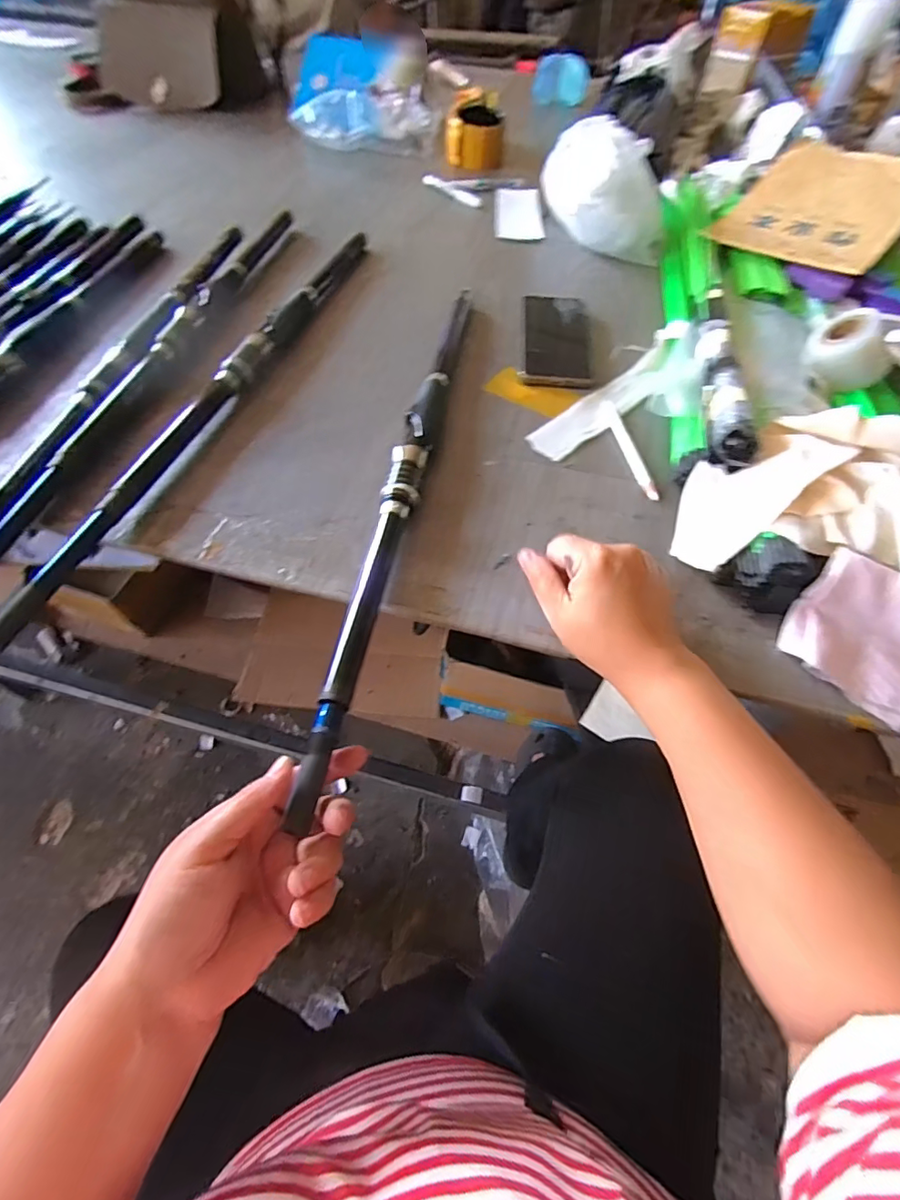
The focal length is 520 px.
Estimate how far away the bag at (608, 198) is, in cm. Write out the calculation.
Opposite edges: (601, 114), (601, 256)
Actual span across the view ≈ 18.2 cm
Apparent span = 256 - 114 = 142 px
Distance = focal length × actual span / apparent span = 520 × 18.2 / 142 = 66.6 cm
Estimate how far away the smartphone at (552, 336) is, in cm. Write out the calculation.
Opposite edges: (556, 297), (556, 387)
Actual span across the view ≈ 9.7 cm
Apparent span = 387 - 297 = 90 px
Distance = focal length × actual span / apparent span = 520 × 9.7 / 90 = 56.0 cm
